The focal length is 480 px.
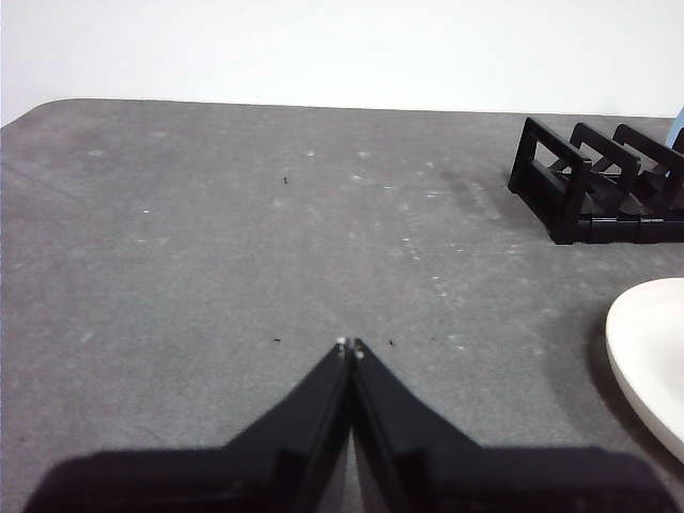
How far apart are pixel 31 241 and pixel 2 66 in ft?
1.486

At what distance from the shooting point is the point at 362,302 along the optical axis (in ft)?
1.137

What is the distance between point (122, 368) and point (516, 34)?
27.68 inches

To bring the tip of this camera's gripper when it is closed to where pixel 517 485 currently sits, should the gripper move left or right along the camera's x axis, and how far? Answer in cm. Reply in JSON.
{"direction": "right", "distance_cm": 1.8}

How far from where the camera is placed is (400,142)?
0.639 metres

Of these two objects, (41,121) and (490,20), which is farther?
(490,20)

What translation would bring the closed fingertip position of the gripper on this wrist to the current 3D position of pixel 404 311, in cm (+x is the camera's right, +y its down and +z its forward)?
(3.9, 1.1, 20.8)

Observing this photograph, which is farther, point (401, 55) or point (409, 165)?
point (401, 55)

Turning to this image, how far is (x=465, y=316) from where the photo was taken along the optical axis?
0.339m

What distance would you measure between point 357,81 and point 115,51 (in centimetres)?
34.5

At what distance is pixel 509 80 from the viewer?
2.506 ft

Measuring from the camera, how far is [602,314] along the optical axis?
35.0cm

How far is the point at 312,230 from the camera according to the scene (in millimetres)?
429

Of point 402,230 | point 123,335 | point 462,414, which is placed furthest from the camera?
point 402,230

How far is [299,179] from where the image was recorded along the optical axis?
51.9 cm

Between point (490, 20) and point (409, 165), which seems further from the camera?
point (490, 20)

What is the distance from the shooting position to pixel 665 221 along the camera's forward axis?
0.432 meters

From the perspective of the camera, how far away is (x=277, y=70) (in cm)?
71.9

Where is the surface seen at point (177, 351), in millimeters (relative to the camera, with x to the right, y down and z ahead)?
(-104, 57, 295)

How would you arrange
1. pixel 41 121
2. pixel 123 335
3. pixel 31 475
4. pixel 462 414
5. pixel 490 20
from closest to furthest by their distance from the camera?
pixel 31 475 → pixel 462 414 → pixel 123 335 → pixel 41 121 → pixel 490 20

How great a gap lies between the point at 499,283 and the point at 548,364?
0.086 metres

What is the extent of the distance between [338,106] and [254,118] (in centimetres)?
14.1

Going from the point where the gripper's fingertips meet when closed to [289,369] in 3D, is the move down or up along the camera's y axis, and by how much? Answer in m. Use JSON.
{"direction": "down", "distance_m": 0.040}

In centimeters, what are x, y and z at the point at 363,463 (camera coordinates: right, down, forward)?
(0.3, 4.4, 10.5)

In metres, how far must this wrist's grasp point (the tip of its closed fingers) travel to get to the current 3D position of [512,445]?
0.163

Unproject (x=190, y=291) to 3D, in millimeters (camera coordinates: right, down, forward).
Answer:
(-113, 24, 345)

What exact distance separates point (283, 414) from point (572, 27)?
0.811 meters
